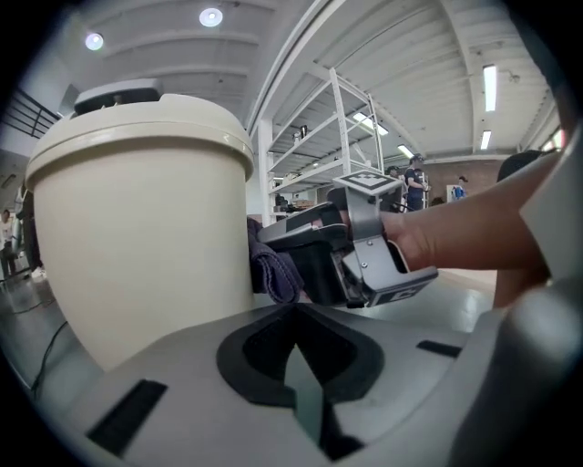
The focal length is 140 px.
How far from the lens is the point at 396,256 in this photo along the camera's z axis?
0.371 ft

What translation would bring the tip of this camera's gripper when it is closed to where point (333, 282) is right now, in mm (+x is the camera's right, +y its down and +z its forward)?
(38, 0, 35)

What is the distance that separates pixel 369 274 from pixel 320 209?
0.257 feet

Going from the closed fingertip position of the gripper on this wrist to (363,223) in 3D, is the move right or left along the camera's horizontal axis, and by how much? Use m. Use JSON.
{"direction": "right", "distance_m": 0.055}

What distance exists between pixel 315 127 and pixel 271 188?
1359 millimetres

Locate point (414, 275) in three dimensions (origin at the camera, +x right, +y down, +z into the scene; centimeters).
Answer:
(9.7, 3.3, 8.6)

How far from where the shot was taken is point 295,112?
247.3 centimetres

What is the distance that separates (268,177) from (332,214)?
2.721m

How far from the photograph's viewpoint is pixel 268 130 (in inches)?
96.69

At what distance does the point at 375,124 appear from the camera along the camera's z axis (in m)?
1.114

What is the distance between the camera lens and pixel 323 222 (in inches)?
5.28

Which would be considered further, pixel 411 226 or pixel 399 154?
pixel 399 154

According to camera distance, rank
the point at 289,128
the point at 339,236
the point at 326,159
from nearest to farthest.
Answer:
the point at 339,236, the point at 289,128, the point at 326,159

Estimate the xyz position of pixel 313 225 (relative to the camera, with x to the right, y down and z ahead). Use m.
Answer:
(0.021, -0.009, 0.134)

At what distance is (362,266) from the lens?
106 mm

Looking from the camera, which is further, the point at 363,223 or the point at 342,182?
the point at 342,182

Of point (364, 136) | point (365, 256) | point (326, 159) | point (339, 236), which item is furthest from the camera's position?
point (326, 159)

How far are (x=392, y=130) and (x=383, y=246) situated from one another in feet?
15.393

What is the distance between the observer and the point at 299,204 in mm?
2155

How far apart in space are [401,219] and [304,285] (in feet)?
0.419

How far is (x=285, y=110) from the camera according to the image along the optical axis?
2413mm

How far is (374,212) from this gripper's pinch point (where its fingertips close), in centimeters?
9.9

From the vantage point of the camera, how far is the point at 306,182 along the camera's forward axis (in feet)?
5.944

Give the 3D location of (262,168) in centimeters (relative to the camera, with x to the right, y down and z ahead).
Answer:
(-60.0, -133.8, 257.7)

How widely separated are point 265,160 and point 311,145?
131.5 cm
